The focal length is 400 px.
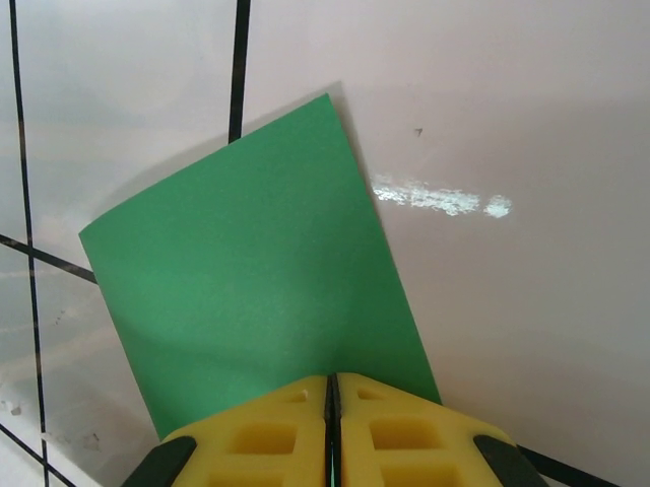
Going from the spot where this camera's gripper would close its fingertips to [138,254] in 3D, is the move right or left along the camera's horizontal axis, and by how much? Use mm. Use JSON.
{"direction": "left", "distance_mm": 57}

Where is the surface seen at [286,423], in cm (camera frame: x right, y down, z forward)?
(-0.7, 3.1, 7.0)

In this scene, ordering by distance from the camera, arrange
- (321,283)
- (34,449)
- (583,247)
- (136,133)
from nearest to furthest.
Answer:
1. (583,247)
2. (321,283)
3. (136,133)
4. (34,449)

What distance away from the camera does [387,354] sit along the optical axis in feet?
0.279

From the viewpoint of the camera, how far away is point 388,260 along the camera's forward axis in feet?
0.271

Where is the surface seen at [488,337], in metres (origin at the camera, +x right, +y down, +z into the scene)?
(0.031, 0.017, 0.076)

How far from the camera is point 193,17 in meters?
0.097

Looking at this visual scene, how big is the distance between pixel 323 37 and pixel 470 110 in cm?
3.4

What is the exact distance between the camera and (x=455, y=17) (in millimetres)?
69

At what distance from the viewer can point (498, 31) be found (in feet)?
0.219

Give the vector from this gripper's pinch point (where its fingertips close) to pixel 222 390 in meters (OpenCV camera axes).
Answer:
(-0.030, 0.005, 0.018)

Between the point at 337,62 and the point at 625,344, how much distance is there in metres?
0.073

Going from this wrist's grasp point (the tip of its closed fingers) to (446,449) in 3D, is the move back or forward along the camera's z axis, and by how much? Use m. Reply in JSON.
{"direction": "back", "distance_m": 0.033}

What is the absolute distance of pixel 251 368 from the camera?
0.104 meters

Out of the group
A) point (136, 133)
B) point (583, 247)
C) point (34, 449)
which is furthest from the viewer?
point (34, 449)

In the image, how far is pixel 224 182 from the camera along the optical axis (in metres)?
0.097

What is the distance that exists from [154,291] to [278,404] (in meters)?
0.062

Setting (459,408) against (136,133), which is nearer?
(459,408)

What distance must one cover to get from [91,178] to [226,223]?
0.061 m

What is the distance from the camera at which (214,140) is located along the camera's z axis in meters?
0.100

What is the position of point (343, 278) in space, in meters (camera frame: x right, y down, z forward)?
(0.004, 0.007, 0.086)

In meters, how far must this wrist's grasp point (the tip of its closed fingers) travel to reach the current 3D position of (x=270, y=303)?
0.026

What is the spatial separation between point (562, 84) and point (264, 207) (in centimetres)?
6.2

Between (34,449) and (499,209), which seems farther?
(34,449)

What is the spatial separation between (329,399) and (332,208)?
39mm

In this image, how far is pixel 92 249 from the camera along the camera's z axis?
0.130 meters

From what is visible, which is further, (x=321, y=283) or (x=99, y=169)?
(x=99, y=169)
